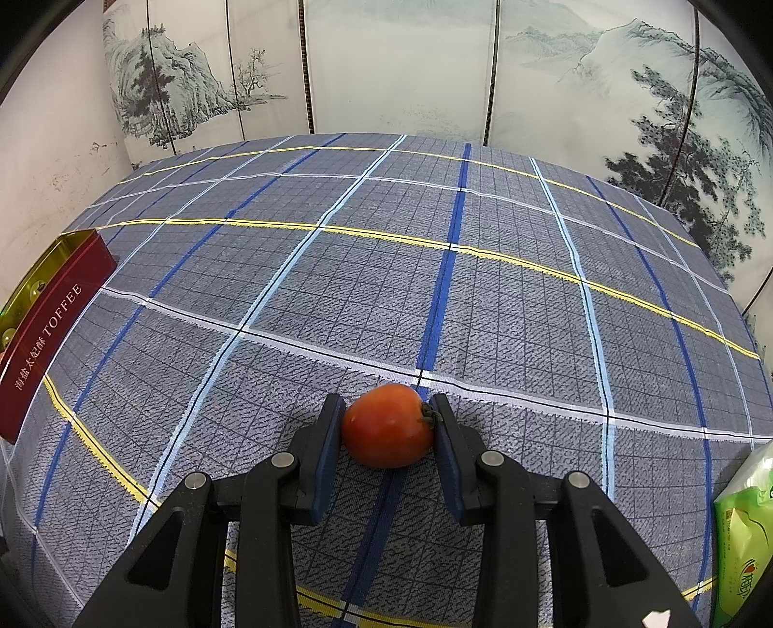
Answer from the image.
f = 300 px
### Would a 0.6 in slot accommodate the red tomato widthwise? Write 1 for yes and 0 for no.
0

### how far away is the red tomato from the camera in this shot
Around 3.7 in

